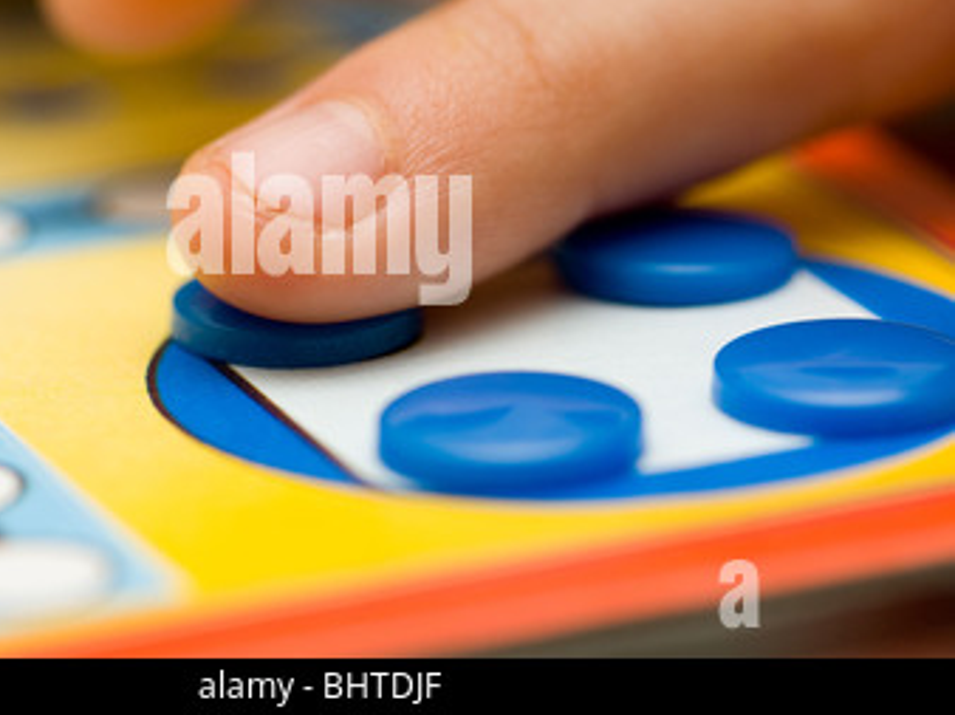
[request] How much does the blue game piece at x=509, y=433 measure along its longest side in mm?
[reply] 15 millimeters
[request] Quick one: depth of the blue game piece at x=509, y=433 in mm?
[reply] 164 millimeters
